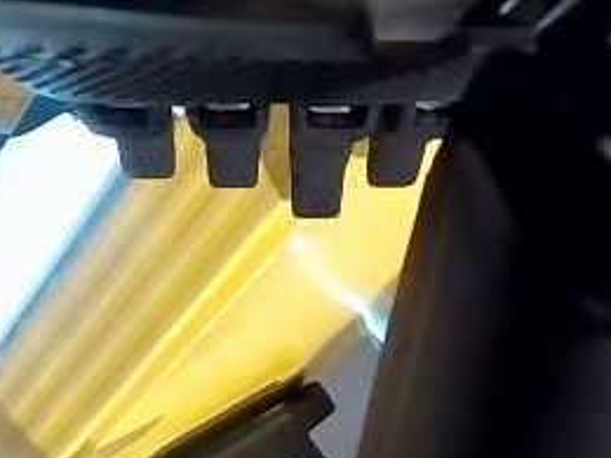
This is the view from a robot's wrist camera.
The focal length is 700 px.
> For this image, determine the depth of the spot at pixel (229, 231). Use centimeters.
22.1 cm
> Next: depth of the spot at pixel (229, 311) minus depth of the spot at pixel (391, 99). Use centimeters.
17.4 cm
> Calculate the distance from the spot at pixel (215, 132) to the spot at pixel (320, 120). Use centimeters.
2.7 cm
> For this image, determine the depth of the spot at pixel (318, 191). Use centimeters.
15.2 cm
> Say the depth of the spot at pixel (215, 132). Use centimeters.
13.9 cm
> What distance separates the spot at pixel (320, 120) from the camera? Use centimeters.
12.2 cm
